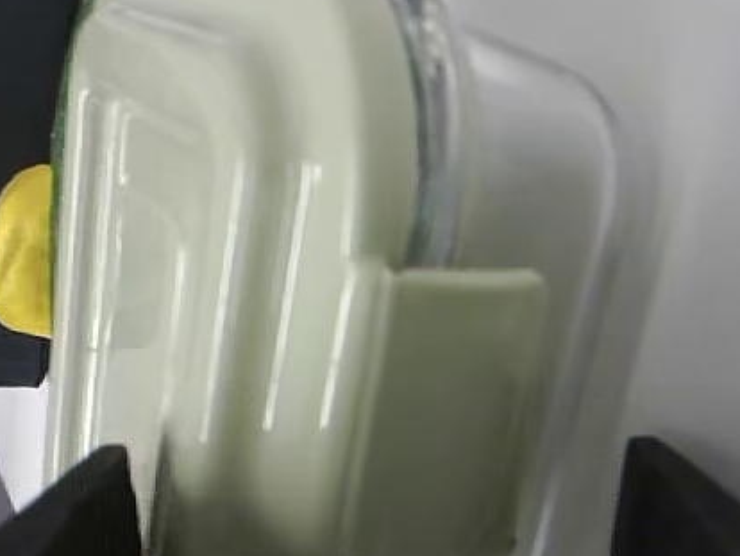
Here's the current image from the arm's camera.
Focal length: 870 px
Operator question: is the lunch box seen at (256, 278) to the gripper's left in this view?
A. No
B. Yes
B
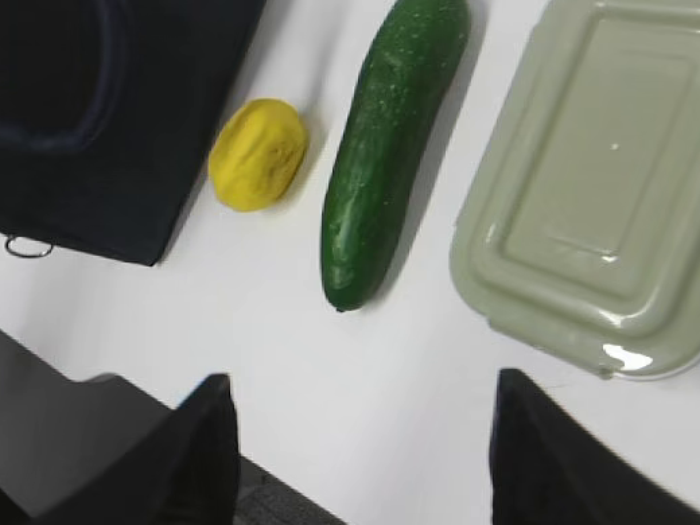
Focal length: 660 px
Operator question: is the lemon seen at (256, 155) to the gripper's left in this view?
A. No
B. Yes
B
